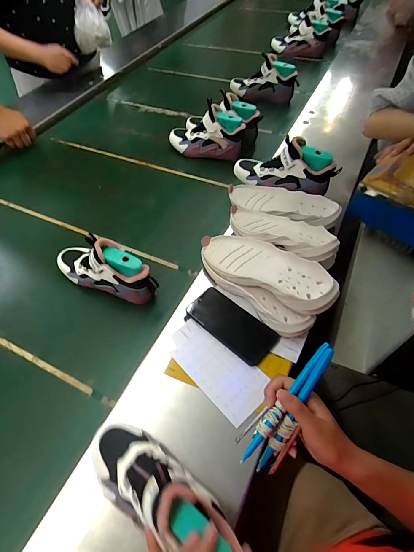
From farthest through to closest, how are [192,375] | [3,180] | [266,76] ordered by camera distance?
1. [266,76]
2. [3,180]
3. [192,375]

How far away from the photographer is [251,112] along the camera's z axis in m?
0.88

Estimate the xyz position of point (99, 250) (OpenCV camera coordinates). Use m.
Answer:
(-0.197, -0.044, 0.561)

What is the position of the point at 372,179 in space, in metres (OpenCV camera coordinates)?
(0.327, -0.190, 0.629)

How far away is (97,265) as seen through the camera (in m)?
0.58

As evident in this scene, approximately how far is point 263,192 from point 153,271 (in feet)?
1.08

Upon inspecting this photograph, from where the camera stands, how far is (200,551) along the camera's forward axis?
28.1cm

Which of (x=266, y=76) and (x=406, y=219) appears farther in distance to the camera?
(x=266, y=76)

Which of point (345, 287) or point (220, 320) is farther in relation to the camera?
point (345, 287)

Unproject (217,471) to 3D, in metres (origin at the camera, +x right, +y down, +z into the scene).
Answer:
(0.015, 0.285, 0.434)

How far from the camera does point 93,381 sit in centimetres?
53.9

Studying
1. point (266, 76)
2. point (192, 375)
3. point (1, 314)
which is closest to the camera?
point (192, 375)

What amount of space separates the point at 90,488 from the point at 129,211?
611 millimetres

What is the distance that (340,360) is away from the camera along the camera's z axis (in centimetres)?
62.3

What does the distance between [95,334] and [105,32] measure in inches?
42.60

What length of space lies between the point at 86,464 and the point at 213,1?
97.34 inches

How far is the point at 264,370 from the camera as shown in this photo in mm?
509

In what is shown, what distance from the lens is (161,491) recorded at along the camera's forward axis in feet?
1.00

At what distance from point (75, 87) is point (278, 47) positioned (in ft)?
2.75

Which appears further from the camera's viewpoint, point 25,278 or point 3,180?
point 3,180

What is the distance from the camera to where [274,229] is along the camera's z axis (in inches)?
26.25

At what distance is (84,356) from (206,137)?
66.5cm

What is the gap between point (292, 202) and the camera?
2.374 ft
